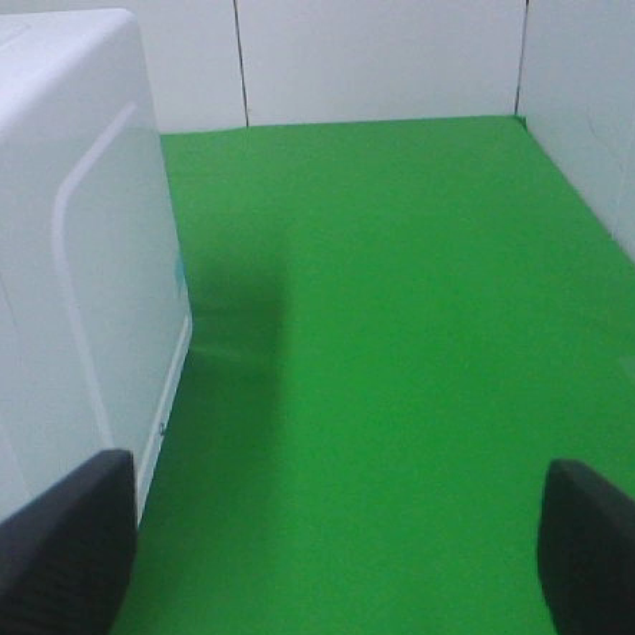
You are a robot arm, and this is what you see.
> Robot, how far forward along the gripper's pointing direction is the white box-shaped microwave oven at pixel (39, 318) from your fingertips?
Looks like 6.2 inches.
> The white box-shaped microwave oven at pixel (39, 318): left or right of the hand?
I'd say left.
